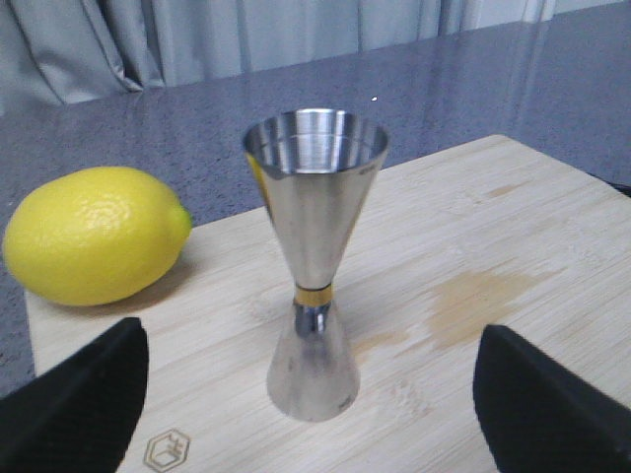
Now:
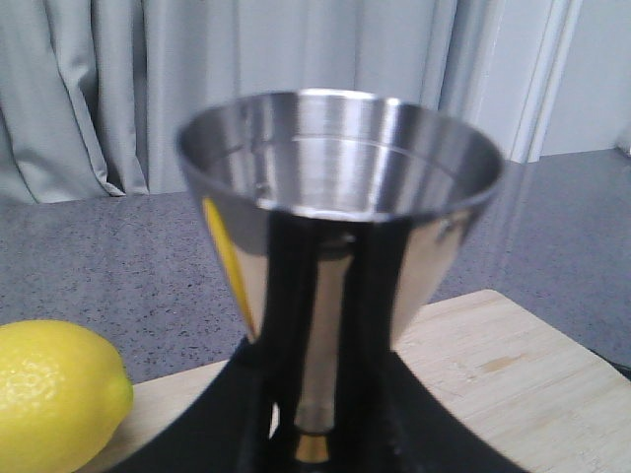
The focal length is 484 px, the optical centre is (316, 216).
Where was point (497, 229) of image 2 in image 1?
[506, 86]
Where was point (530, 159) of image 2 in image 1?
[544, 17]
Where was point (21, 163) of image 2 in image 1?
[42, 65]
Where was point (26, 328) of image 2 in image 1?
[94, 171]
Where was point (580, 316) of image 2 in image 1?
[583, 152]
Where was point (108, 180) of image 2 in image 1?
[126, 75]
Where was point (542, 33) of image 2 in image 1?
out of view
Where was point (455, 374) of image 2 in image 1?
[462, 202]
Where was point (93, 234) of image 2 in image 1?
[122, 125]
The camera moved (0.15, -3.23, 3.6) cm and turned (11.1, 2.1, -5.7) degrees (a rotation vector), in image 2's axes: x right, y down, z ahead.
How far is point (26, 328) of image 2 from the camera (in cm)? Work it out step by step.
In image 1: (94, 171)
Lens distortion: small
With the camera's turn undone = (94, 171) rotated by (-11.1, -2.1, 5.7) degrees = (74, 242)
Shift in y = 242 - 328 = -86 px
Pixels from centre = 242 - 216 = 26 px
Depth = (focal length * move down - pixels from centre * move ahead) / shift = (484 * (-3.23) - 26 * 3.6) / (-86) = (-1563.32 - 93.6) / (-86) = -1656.92 / (-86) = 19.3 cm
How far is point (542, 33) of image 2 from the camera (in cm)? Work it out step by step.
In image 1: out of view, so can't triangulate
Depth by eye ~ 81.0 cm
